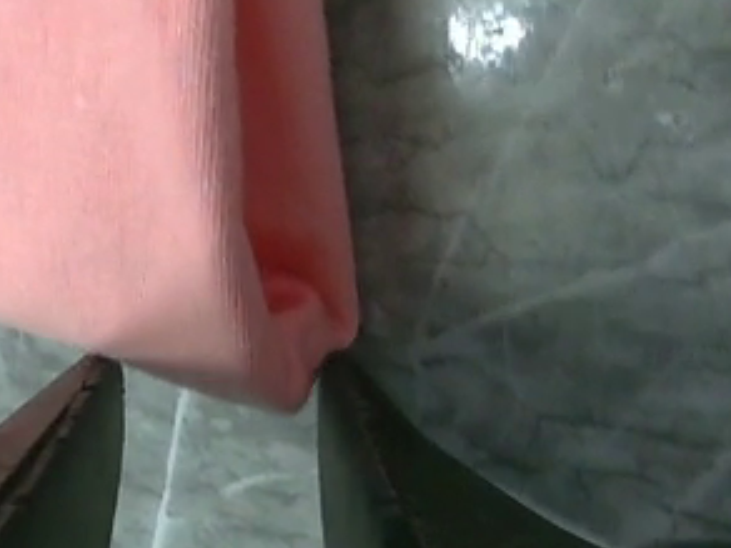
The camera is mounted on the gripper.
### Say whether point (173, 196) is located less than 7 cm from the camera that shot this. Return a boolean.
false

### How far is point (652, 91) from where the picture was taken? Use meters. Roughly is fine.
0.11 m

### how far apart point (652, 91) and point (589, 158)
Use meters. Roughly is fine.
0.01 m

